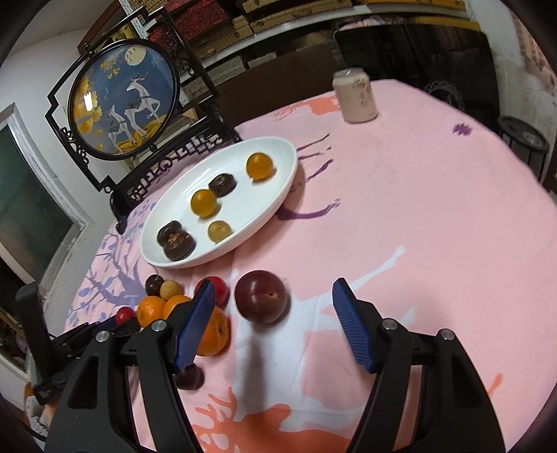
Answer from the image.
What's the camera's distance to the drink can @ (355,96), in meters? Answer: about 0.279 m
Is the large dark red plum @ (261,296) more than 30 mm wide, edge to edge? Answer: yes
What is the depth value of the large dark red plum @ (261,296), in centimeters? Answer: about 14.1 cm
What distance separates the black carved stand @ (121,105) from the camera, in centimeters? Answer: about 34.2 cm
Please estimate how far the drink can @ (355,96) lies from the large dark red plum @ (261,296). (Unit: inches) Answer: about 12.7 in
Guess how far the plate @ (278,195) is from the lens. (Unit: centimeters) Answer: about 20.2 cm
